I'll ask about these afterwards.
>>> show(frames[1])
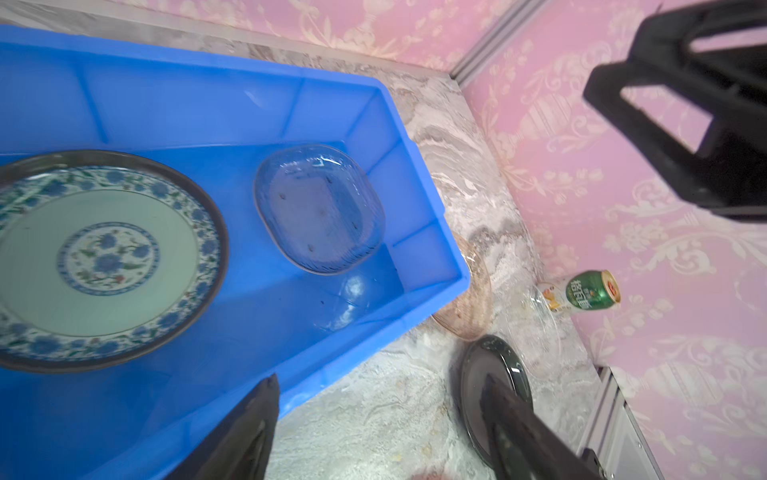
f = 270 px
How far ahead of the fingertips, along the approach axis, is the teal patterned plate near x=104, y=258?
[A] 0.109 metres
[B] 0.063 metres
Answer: A
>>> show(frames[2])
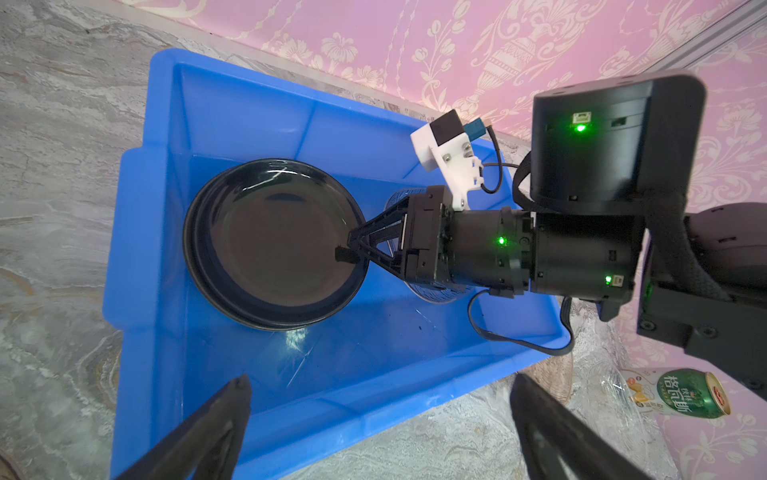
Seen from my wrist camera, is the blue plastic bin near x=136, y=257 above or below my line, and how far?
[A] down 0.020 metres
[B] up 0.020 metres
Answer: B
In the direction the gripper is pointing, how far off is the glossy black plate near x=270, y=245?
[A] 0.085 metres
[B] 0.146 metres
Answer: B
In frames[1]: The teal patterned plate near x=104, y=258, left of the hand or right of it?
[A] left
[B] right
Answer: A
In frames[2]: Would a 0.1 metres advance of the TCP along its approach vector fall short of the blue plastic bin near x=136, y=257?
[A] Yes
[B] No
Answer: B
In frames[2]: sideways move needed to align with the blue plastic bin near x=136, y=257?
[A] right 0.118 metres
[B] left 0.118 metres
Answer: B
